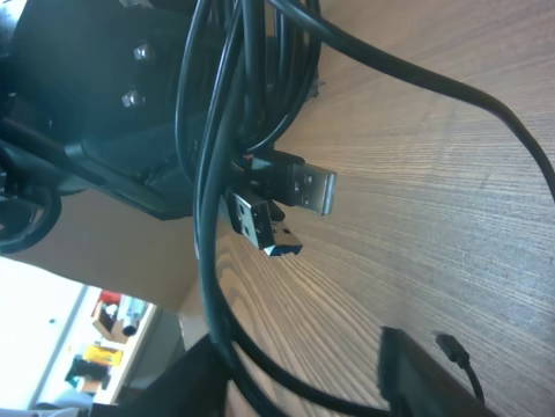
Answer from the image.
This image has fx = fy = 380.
From where the picture was taken, the surface at (452, 121) is about 31.7 cm away.
The camera sees the surface at (143, 319) at a depth of 194.4 cm.
In this image, the surface at (24, 324) is behind the surface at (552, 116) by roughly 193.2 cm.
Looking through the camera, the surface at (286, 397) is about 38.2 cm away.
Relative to the camera, the surface at (103, 34) sits at a depth of 13.8 cm.
